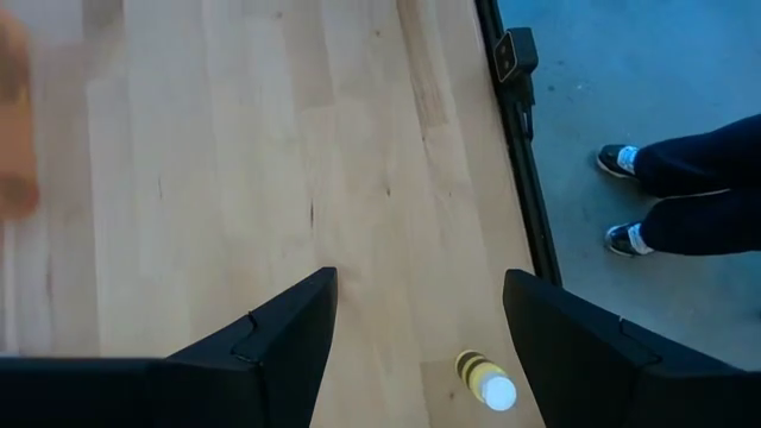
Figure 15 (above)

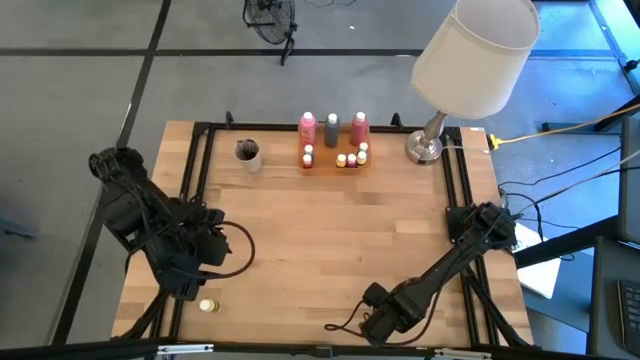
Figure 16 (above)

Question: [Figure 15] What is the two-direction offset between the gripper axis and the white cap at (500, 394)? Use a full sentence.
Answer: For the TCP to aim directly at the white cap at (500, 394), the required in-plane correction is 8.4 cm right and 18.6 cm down.

